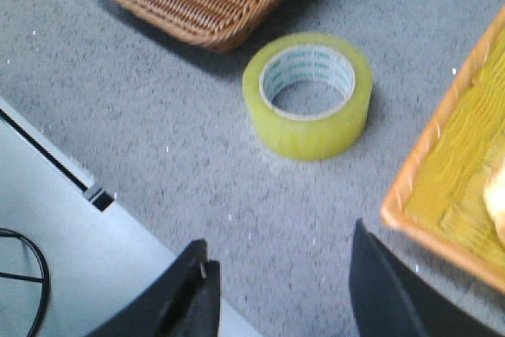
jaw alignment to the tape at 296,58: right: 16 millimetres, up: 14 millimetres
the yellow basket at 494,113 forward separation from the fingertips along the approach axis: 246 millimetres
the yellow basket at 494,113 horizontal offset from tool tip: right: 177 millimetres
